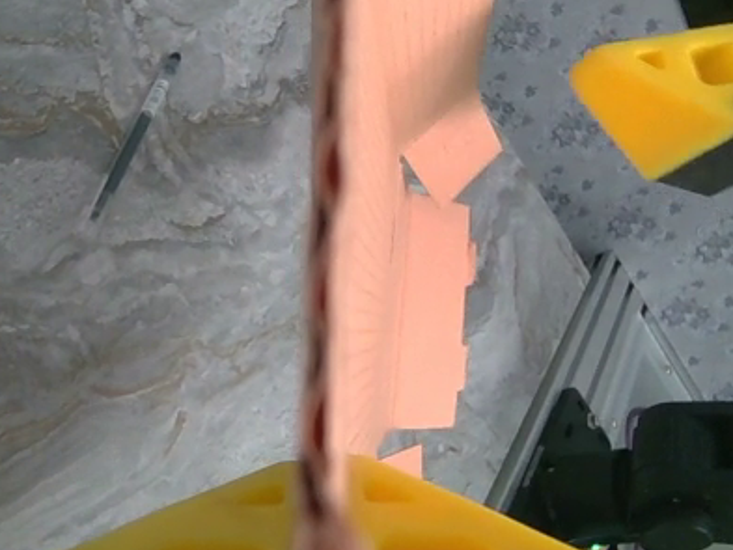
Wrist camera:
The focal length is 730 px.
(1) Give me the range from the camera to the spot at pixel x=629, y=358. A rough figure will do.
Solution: Its depth is about 75 cm.
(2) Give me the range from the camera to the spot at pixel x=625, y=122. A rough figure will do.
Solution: Its depth is about 19 cm.
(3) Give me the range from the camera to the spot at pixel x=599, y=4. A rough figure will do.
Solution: Its depth is about 68 cm.
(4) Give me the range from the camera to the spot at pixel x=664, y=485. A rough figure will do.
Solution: Its depth is about 48 cm.
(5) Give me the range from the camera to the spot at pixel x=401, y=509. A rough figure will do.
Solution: Its depth is about 8 cm.
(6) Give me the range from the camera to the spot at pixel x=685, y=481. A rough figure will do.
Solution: Its depth is about 48 cm.
